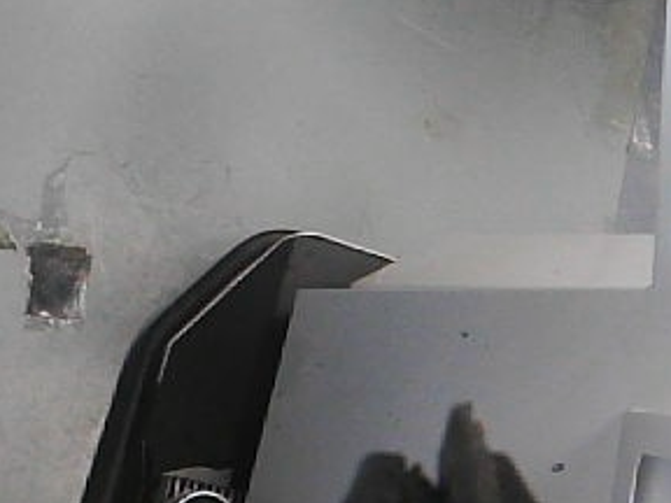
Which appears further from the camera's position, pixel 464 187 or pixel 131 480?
pixel 464 187

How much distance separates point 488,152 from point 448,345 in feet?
1.78

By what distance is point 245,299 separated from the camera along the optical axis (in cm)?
97.2

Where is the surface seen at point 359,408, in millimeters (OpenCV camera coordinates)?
(17, 108, 784)

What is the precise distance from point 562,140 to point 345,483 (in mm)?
619

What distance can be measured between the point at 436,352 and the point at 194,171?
17.68 inches

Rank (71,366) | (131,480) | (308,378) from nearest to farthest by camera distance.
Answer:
1. (308,378)
2. (131,480)
3. (71,366)

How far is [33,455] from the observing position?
100.0cm

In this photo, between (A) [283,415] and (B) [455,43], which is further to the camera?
(B) [455,43]

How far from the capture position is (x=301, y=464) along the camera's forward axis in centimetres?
82.6

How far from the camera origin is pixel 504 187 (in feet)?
4.00

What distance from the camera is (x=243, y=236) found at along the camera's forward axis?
110.7cm

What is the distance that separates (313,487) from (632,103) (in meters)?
0.70

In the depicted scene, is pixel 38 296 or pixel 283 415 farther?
pixel 38 296

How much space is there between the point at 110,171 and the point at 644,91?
62.4cm

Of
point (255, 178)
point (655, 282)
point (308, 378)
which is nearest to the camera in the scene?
point (655, 282)

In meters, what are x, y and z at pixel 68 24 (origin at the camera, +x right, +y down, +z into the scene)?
(-0.245, -0.210, 1.095)

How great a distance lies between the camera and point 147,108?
43.41 inches

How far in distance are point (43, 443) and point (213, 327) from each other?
0.597ft

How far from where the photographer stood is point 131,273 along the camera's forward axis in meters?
1.06

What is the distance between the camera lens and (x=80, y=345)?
103.2cm

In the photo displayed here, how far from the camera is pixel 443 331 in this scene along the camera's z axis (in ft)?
2.39

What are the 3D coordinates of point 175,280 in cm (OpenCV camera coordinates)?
(-14.6, 2.7, 107.5)
